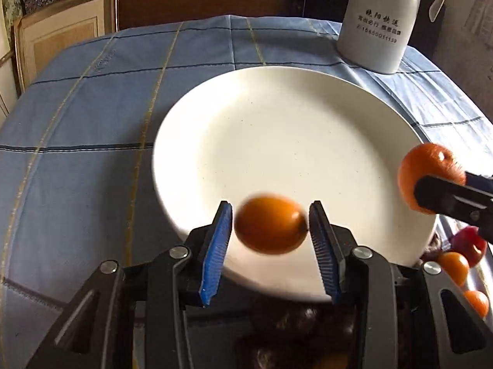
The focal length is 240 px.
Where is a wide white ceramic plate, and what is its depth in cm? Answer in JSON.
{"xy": [289, 146], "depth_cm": 23.3}
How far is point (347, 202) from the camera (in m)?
0.20
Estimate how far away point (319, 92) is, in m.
0.28
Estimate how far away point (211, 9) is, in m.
0.93
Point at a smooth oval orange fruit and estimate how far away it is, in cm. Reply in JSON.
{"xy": [270, 224], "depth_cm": 10.5}
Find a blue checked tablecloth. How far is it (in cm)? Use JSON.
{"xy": [80, 135], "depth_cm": 21.3}
